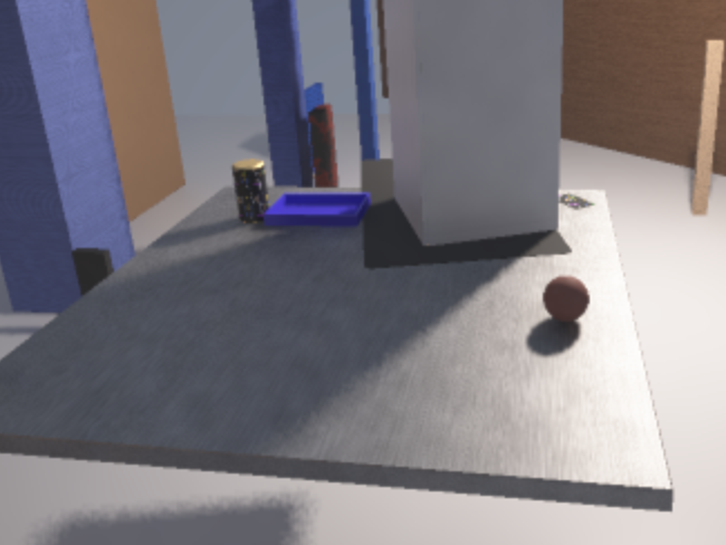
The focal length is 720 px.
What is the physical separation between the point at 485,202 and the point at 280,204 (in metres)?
0.48

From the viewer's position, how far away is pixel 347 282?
1218mm

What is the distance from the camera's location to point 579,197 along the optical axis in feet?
4.94

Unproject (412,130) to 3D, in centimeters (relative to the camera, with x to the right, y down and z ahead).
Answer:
(9.1, -26.1, 129.6)

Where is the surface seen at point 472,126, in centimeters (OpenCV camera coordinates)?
(19.5, -26.0, 124.7)

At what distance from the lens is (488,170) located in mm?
1286

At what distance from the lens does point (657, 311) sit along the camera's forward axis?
265.4 cm

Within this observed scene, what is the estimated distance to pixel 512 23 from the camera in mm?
1181

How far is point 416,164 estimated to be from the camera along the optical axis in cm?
129.7

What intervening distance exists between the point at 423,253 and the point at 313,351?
0.36m

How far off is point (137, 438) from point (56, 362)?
0.25 m

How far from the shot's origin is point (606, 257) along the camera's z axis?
122.7cm

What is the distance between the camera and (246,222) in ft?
4.94

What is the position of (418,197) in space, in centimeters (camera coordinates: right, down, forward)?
(10.4, -14.0, 131.8)

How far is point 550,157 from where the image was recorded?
129.3cm
